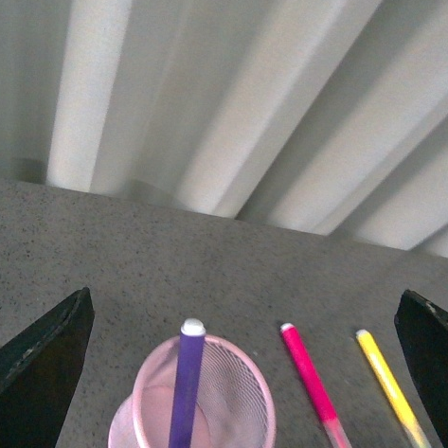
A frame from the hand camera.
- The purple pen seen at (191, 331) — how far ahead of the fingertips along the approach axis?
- 84 mm
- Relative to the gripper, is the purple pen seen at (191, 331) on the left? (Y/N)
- Y
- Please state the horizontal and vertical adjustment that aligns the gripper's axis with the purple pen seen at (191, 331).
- left by 18 mm, then down by 96 mm
